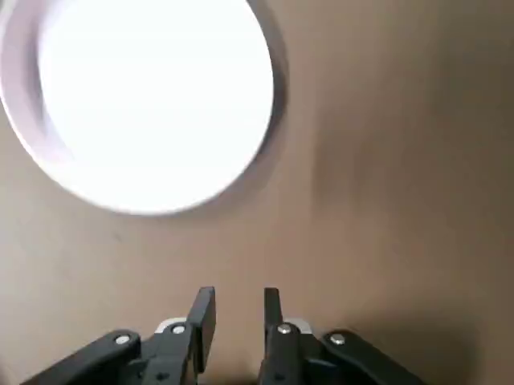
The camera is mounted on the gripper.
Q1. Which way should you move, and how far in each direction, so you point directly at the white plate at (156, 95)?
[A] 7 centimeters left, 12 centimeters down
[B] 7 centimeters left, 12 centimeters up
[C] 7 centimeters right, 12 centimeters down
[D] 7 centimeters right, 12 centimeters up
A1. [B] 7 centimeters left, 12 centimeters up

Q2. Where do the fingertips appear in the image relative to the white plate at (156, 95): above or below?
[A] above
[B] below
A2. [B] below

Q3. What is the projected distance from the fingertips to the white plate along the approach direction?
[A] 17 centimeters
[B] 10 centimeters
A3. [B] 10 centimeters

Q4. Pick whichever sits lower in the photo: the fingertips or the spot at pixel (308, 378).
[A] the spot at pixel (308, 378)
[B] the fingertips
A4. [A] the spot at pixel (308, 378)

